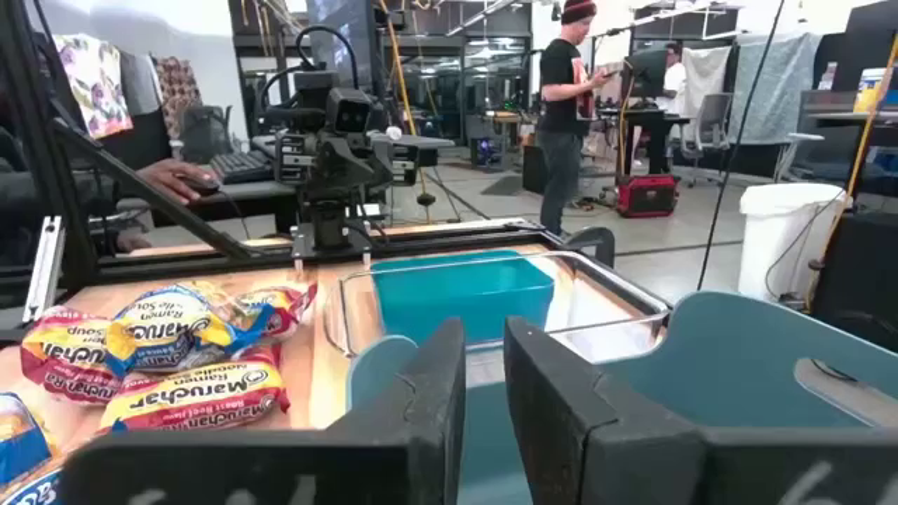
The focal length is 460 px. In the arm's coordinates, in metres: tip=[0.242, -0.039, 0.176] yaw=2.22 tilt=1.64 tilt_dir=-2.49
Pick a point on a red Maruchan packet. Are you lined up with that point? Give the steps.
Red Maruchan packet: at (63, 344)
Spot straight below the gripper: below the image
Offset right in the image ≈ -0.329 m
Offset up in the image ≈ 0.236 m
Image right, in the arm's axes = (cos(yaw), sin(yaw)) = (cos(2.22), sin(2.22)) = (-0.605, 0.797)
Image up, in the arm's axes = (-sin(yaw), cos(yaw)) = (-0.797, -0.605)
Move = offset right × image right + offset up × image up = -0.329 × (-0.605, 0.797) + 0.236 × (-0.797, -0.605) = (0.011, -0.405) m
Goal = tip + move = (0.242, -0.039) + (0.011, -0.405) = (0.253, -0.444) m
Length of the move = √(0.011² + (-0.405)²) = 0.405 m
Lined up (within 0.02 m)? 0.405 ≥ 0.02, so no
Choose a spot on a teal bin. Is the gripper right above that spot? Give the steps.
Teal bin: at (438, 288)
Spot straight below the gripper: below the image
Offset right in the image ≈ -0.021 m
Offset up in the image ≈ 0.355 m
Image right, in the arm's axes = (cos(yaw), sin(yaw)) = (cos(2.22), sin(2.22)) = (-0.605, 0.797)
Image up, in the arm's axes = (-sin(yaw), cos(yaw)) = (-0.797, -0.605)
Move = offset right × image right + offset up × image up = -0.021 × (-0.605, 0.797) + 0.355 × (-0.797, -0.605) = (-0.270, -0.232) m
Goal = tip + move = (0.242, -0.039) + (-0.270, -0.232) = (-0.028, -0.271) m
Length of the move = √((-0.270)² + (-0.232)²) = 0.356 m
Lined up (within 0.02 m)? 0.356 ≥ 0.02, so no
